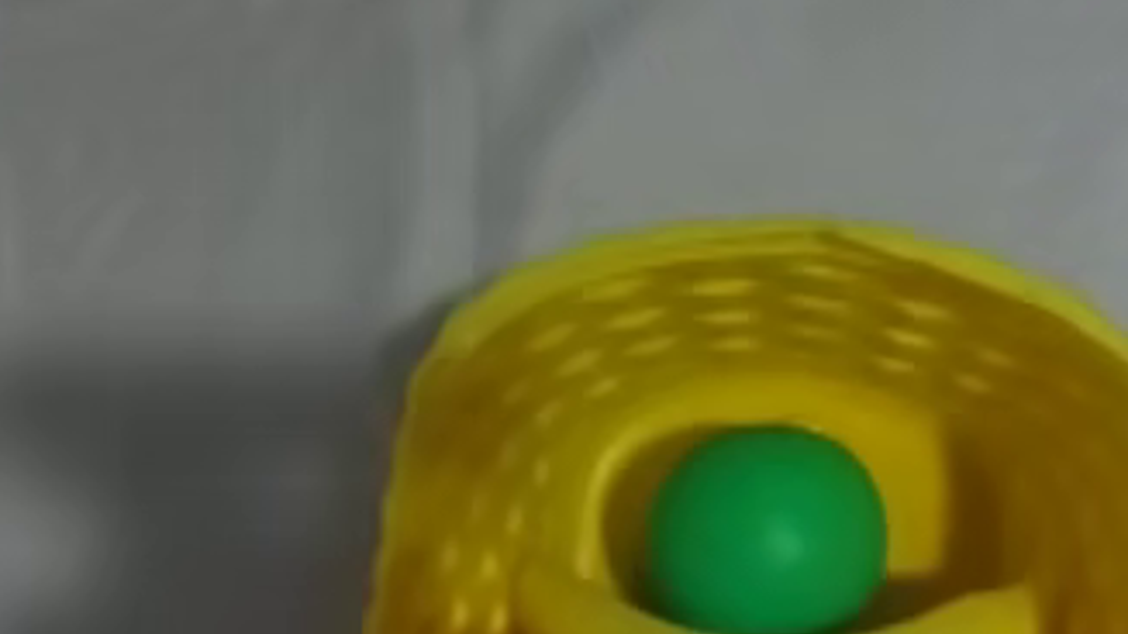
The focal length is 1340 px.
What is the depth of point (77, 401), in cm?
44.3
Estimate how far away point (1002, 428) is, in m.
0.357
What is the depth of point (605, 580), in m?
0.378
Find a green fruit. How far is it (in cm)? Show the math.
Position in the image: (764, 528)
Opposite edges: (650, 534), (884, 534)
Apparent span = 884 - 650 = 234 px
Physical span ≈ 6.4 cm
Distance from the camera = focal length · physical span / apparent span = 1340 · 6.4 / 234 = 36.6 cm
